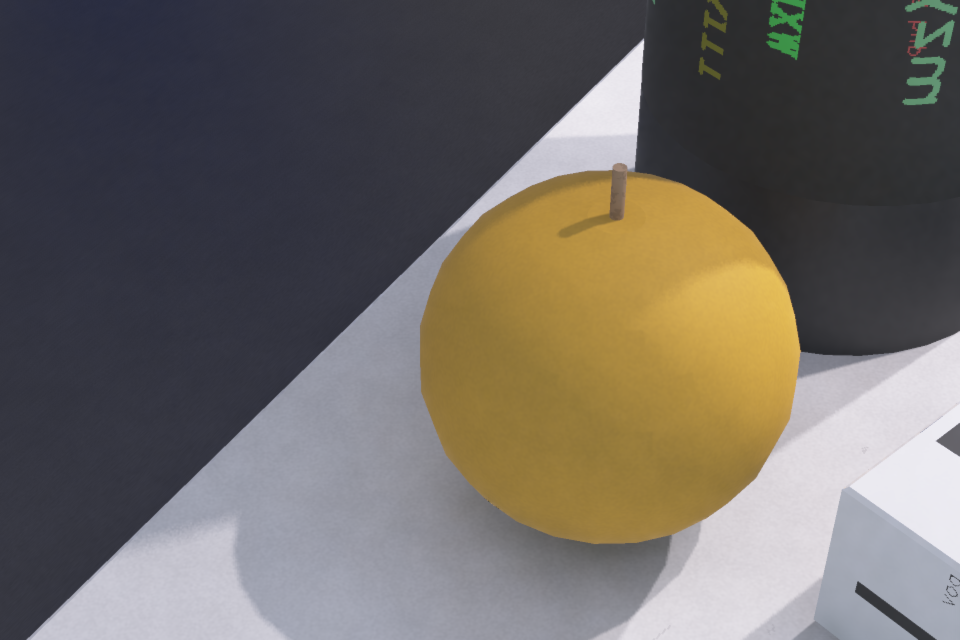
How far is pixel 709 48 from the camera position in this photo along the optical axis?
30.4 centimetres

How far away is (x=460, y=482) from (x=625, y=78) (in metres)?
0.155

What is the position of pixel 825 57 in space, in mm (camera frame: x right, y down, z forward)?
(64, -49, 288)

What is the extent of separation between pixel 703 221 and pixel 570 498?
53 mm

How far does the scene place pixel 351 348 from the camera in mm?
336

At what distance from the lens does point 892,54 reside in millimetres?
285

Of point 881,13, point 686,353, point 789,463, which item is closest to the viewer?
point 686,353

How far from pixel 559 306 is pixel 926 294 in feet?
0.351

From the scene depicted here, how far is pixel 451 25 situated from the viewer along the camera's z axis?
1.677 metres

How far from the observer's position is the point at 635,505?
0.262m

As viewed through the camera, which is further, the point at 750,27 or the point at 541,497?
the point at 750,27

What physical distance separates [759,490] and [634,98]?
142 mm

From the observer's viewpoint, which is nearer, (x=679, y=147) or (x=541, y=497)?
(x=541, y=497)

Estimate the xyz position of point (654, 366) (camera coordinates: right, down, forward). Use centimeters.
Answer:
(2.8, 0.8, 25.2)

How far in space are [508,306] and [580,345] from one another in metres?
0.015

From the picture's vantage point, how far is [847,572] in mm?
265

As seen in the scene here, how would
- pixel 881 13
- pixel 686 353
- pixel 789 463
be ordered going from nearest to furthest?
pixel 686 353 → pixel 881 13 → pixel 789 463

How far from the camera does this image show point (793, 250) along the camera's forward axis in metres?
0.318

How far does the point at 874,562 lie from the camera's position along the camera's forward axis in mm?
258

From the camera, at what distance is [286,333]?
1.294 meters

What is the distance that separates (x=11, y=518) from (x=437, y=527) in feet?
2.993

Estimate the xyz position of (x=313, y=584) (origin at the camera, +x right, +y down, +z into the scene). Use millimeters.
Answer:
(-31, 49, 286)
